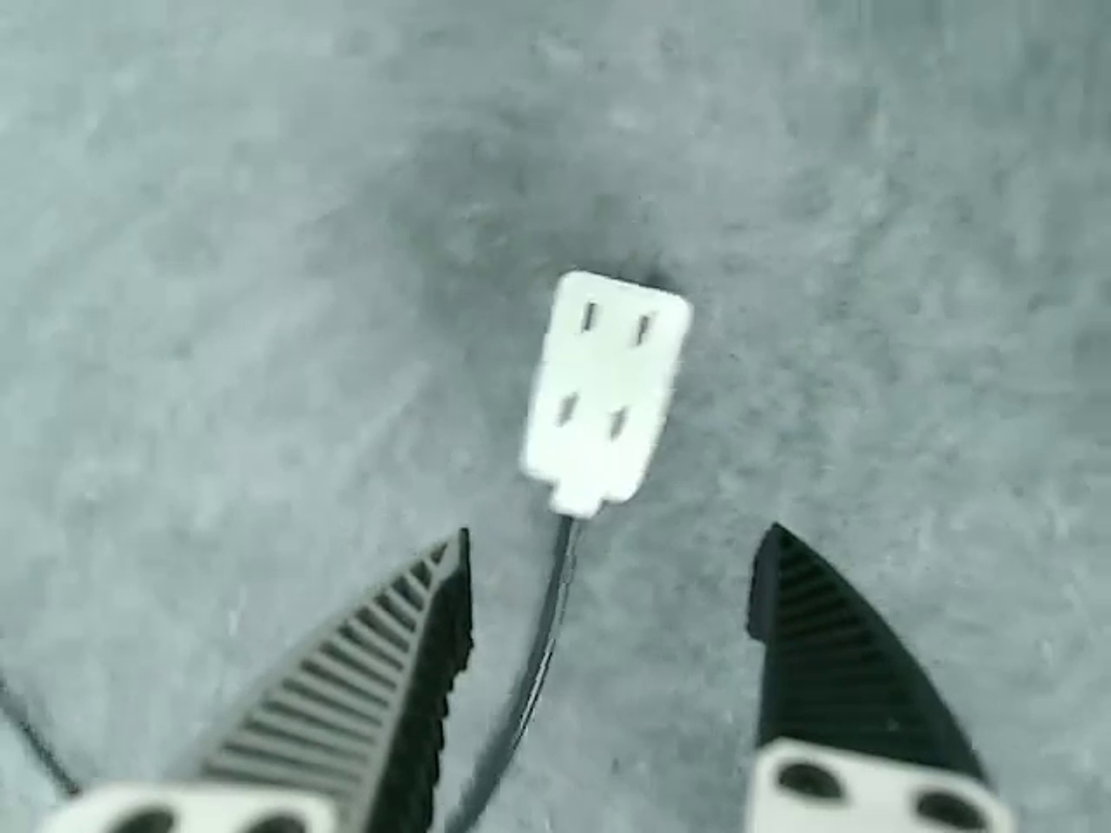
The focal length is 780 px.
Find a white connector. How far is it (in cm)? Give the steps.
Pixel: (615, 337)
Opposite edges: (572, 516), (628, 283)
Apparent span = √((628 - 572)² + (516 - 283)²) = 240 px
Actual span ≈ 5.9 cm
Distance = focal length · actual span / apparent span = 780 · 5.9 / 240 = 19.2 cm
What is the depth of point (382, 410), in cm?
21.8
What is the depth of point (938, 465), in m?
0.19
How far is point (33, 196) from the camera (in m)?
0.23
